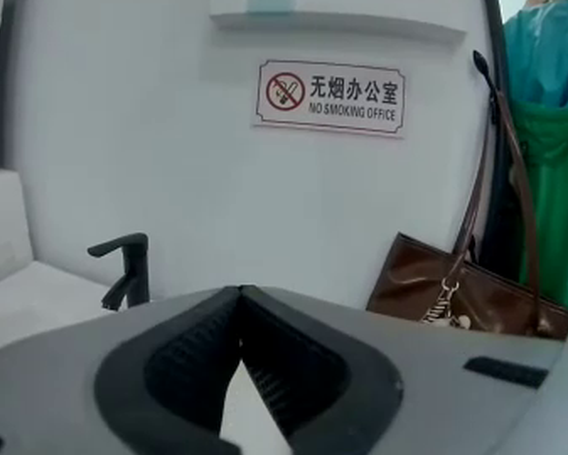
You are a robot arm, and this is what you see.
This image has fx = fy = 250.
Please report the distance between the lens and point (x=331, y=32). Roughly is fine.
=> Approx. 34 cm.
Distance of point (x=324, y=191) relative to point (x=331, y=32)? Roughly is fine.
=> Approx. 27 cm.
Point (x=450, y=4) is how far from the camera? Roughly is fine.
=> Approx. 27 cm.
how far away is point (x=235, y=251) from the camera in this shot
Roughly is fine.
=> Approx. 46 cm.
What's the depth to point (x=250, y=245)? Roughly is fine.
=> Approx. 46 cm.
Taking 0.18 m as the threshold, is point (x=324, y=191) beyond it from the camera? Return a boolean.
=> True
